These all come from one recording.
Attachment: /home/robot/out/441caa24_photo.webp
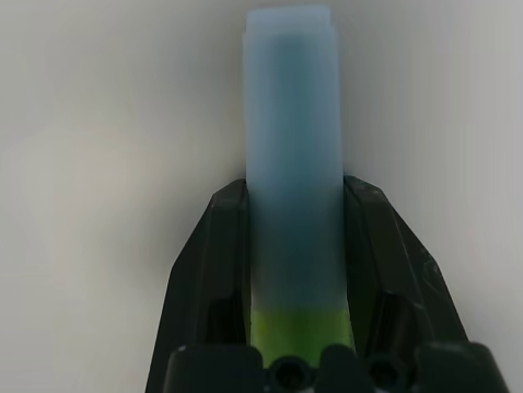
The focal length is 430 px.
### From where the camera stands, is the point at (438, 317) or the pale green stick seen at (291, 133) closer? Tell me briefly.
The point at (438, 317) is nearer.

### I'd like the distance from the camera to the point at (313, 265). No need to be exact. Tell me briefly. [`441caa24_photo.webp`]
I'd say 11cm.

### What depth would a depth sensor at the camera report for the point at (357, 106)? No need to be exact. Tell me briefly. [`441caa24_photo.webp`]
It's 13cm away.

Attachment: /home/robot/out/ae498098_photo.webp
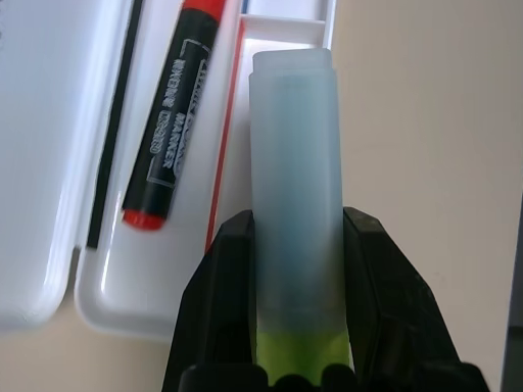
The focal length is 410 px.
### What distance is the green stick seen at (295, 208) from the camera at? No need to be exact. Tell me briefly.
I'd estimate 11cm.

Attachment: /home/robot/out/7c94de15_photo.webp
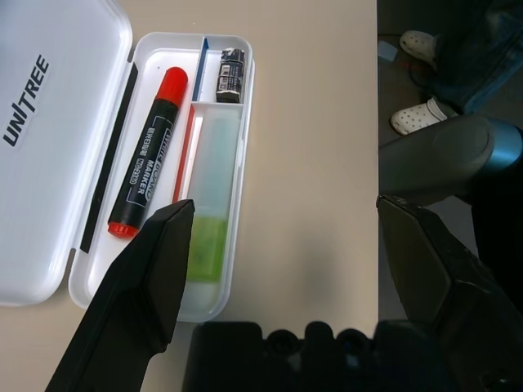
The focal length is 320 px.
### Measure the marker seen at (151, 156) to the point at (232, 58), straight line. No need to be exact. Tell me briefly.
About 9cm, straight-line.

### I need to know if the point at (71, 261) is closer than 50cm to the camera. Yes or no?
yes

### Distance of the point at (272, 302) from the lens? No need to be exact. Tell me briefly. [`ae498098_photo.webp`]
The depth is 11cm.

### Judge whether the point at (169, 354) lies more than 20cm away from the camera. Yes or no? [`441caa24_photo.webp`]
no

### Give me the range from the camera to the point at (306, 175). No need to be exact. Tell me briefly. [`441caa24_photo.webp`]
Looks like 11cm.

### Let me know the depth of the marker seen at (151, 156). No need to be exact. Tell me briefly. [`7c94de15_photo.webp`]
I'd estimate 20cm.

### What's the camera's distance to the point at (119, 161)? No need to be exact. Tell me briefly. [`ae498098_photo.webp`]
It's roughly 17cm from the lens.

